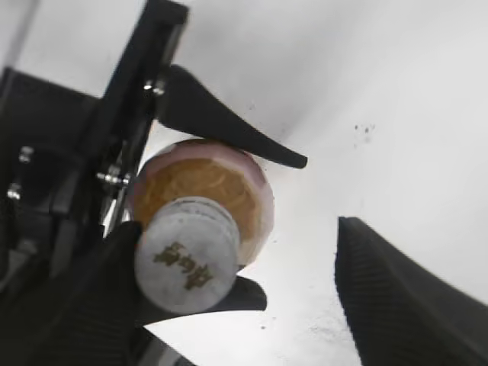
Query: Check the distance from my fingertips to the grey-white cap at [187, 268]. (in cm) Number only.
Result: 2.9
